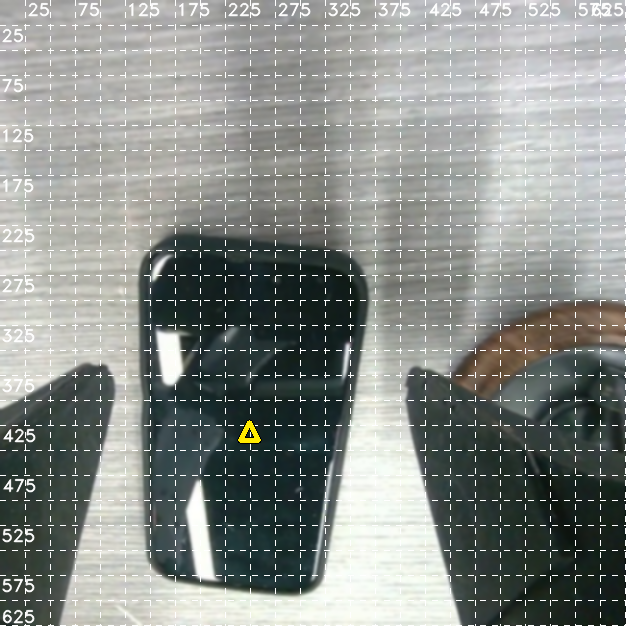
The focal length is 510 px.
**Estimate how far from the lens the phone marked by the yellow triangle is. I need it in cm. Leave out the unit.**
18.7

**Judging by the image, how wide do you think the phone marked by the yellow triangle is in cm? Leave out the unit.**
7.5

